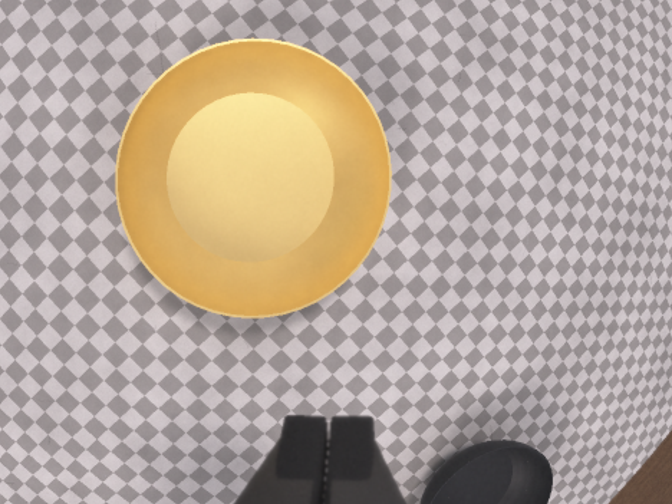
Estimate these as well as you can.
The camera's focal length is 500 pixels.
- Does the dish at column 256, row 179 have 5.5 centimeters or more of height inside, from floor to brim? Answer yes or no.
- No.
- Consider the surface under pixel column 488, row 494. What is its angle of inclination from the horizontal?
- 0 deg.
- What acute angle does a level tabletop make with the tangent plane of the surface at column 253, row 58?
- 59 deg.
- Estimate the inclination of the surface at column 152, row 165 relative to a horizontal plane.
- 47 deg.
